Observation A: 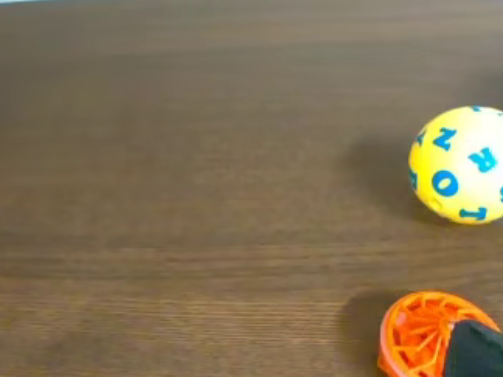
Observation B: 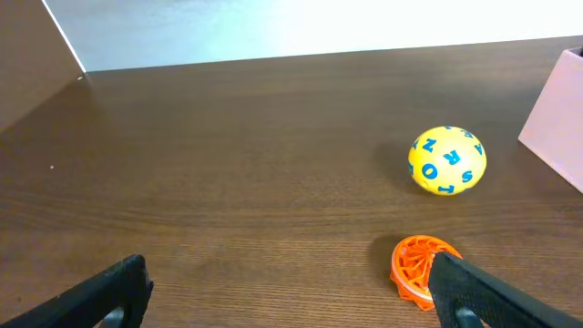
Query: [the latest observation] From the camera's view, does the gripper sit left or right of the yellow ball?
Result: Left.
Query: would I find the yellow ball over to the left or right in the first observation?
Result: Right.
